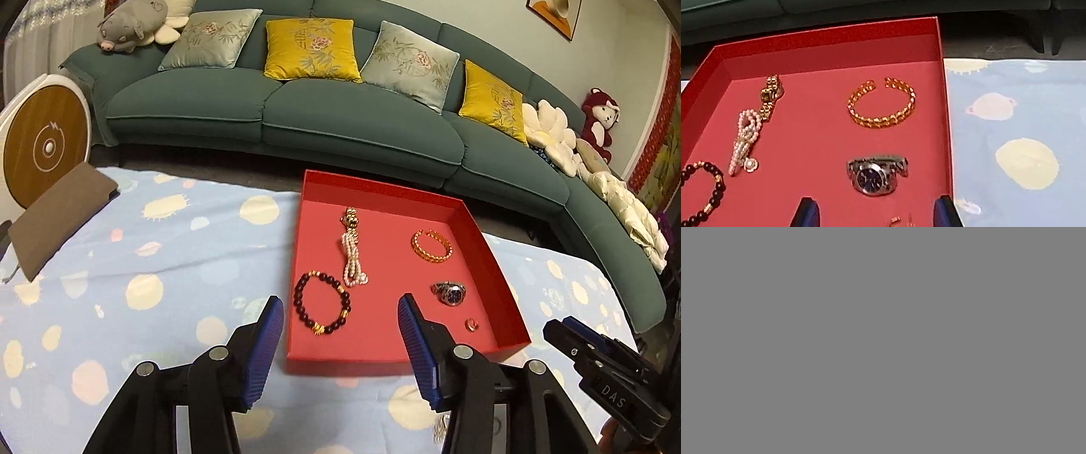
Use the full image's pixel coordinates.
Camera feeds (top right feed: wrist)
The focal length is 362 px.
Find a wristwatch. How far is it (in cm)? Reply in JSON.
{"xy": [875, 175], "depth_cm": 24.2}
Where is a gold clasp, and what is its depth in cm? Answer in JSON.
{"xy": [751, 128], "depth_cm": 30.7}
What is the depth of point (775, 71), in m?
0.38
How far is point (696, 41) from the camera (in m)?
1.01
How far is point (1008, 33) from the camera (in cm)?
103.4
